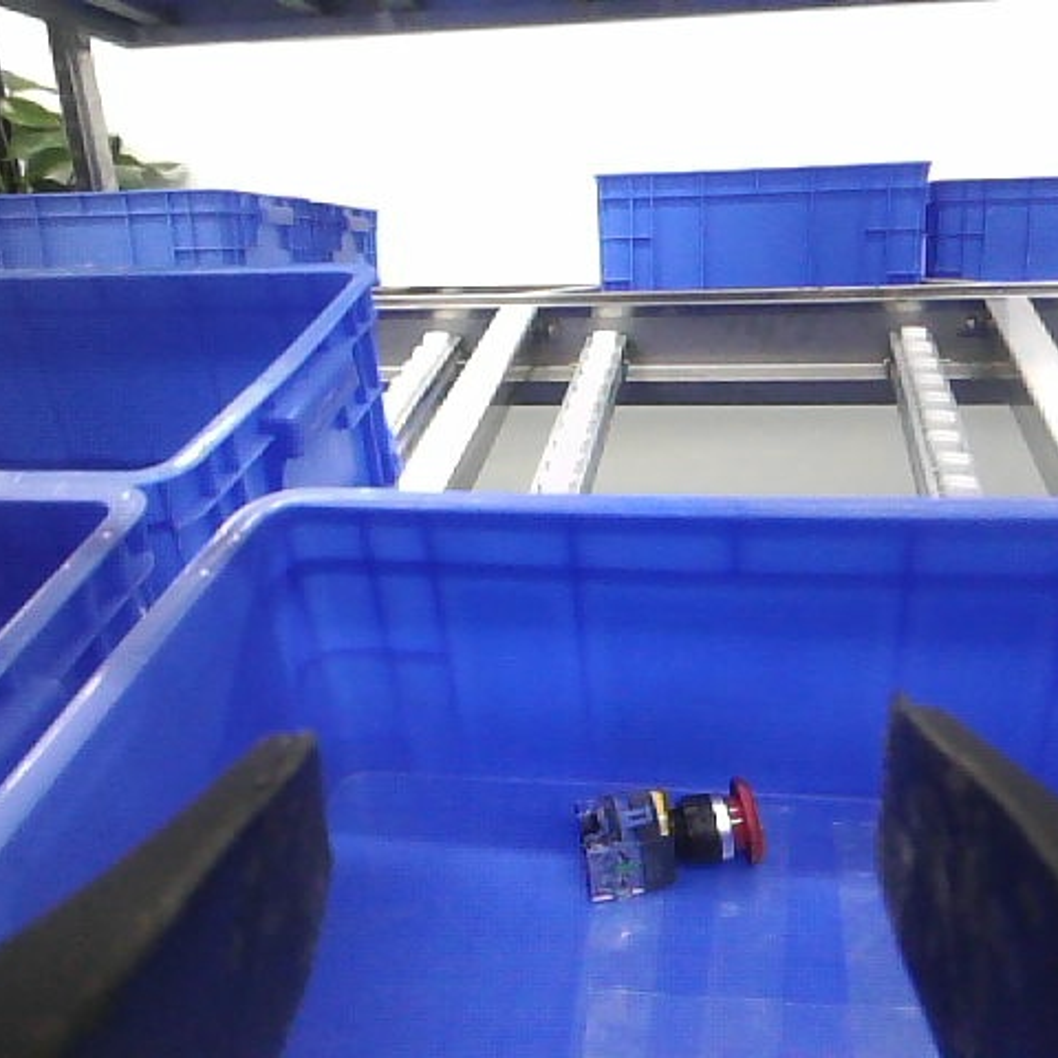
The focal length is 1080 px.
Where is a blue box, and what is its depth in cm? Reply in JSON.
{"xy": [834, 225], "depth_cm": 145.2}
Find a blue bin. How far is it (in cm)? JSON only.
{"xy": [494, 660], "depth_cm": 50.5}
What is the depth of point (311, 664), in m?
0.51
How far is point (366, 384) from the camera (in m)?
0.75
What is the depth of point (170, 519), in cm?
51.0
